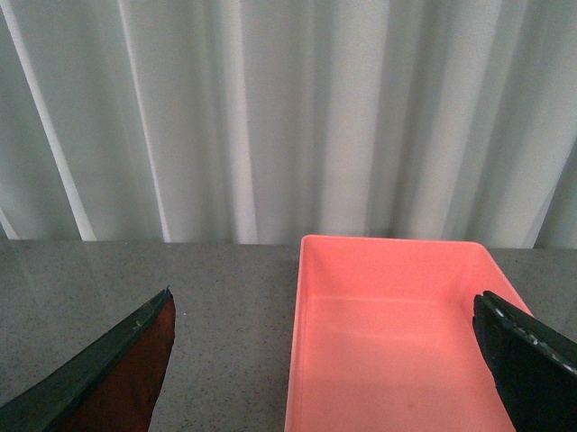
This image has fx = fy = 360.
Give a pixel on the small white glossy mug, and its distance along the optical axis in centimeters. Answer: I don't see any small white glossy mug in this image.
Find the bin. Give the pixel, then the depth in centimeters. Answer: (397, 342), 46.2cm
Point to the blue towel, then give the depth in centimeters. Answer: This photo doesn't show any blue towel.
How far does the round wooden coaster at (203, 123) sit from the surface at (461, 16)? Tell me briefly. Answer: I can't find the round wooden coaster in this picture.
